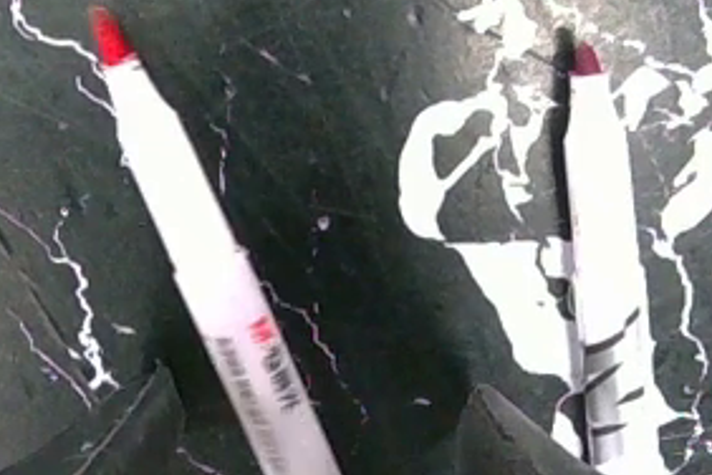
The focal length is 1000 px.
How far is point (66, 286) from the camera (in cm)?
14.1
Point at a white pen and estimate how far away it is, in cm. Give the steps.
Pixel: (220, 286)
Edge pixels: (229, 394), (293, 364)
Size in the image = √((293 - 229)² + (394 - 364)²) = 71 px
True size ≈ 1.0 cm
Distance = focal length × true size / size in the image = 1000 × 1.0 / 71 = 14.1 cm
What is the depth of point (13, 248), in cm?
13.8
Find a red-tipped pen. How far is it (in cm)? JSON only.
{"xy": [114, 46], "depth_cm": 12.6}
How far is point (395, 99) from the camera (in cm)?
13.2
